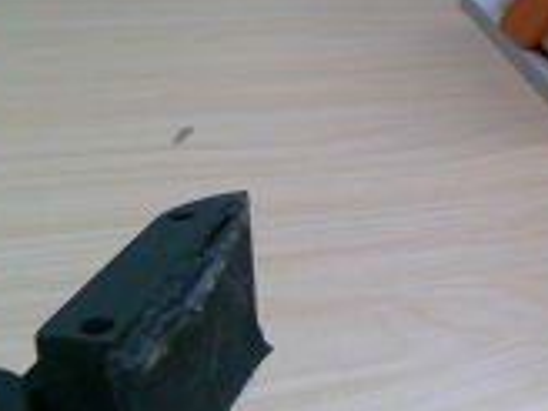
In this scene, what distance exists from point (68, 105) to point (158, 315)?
1.034 feet

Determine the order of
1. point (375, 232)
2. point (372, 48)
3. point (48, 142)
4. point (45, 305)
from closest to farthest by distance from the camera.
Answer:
point (45, 305), point (375, 232), point (48, 142), point (372, 48)

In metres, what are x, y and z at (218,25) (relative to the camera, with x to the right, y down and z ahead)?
(-0.030, -0.108, 0.454)

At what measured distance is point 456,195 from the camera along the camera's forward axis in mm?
305

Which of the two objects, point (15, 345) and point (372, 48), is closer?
point (15, 345)

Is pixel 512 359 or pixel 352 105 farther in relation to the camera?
pixel 352 105

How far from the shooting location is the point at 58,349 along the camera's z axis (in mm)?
72

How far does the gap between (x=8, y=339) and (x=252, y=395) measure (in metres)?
0.080

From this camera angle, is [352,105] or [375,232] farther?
[352,105]

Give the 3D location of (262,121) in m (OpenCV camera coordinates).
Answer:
(-0.004, -0.040, 0.359)

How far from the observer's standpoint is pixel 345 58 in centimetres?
41.7

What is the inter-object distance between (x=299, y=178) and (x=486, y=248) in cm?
8.7

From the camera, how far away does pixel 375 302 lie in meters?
0.255

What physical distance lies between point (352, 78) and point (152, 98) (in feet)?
0.338

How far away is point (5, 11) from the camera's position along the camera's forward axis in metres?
0.468

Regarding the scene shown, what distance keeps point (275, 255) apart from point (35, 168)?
0.116 metres

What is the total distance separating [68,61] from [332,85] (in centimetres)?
13.8

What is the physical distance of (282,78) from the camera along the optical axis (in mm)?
396

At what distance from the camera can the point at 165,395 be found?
77 millimetres

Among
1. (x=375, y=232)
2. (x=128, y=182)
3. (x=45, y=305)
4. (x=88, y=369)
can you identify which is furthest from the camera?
(x=128, y=182)

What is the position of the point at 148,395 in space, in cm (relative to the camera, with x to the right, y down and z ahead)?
(-1.1, 1.8, 7.3)

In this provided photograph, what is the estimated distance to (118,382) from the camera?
0.070 meters

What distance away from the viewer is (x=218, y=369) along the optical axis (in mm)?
90
